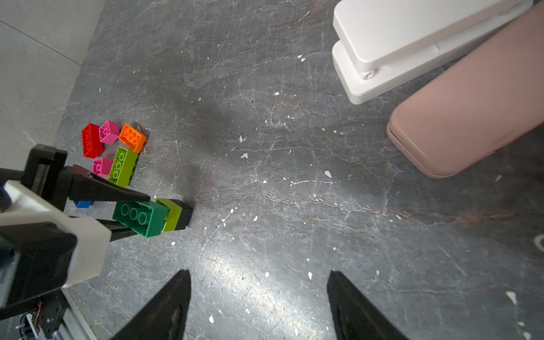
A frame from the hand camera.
Which of the loose lego near (122, 166) and the dark green brick near (136, 216) is the closer one to the gripper's fingertips?
The dark green brick
To back the gripper away from the green building block near (171, 216) along the image's horizontal axis, should it move left or right?
Right
